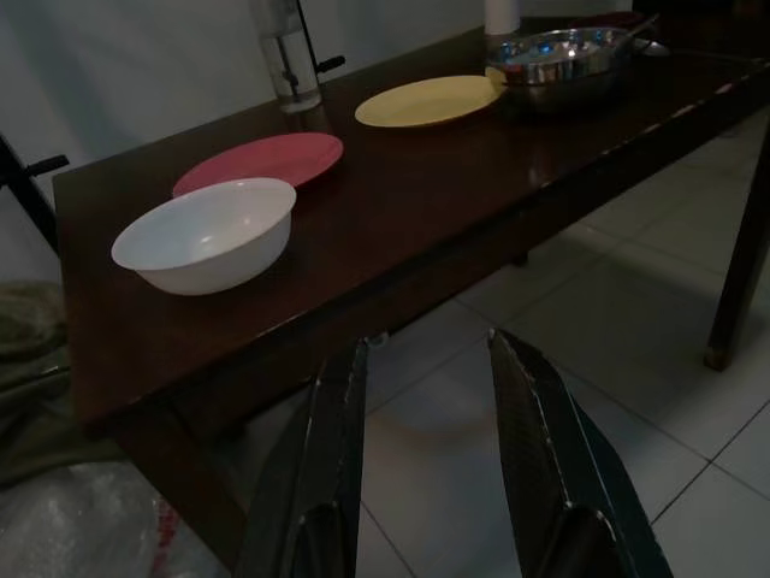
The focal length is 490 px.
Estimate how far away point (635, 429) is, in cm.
94.3
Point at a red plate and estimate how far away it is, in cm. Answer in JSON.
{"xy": [295, 157], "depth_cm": 59.1}
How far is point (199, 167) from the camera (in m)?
0.608
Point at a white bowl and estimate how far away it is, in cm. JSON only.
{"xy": [209, 240], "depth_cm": 43.5}
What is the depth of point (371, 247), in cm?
39.4
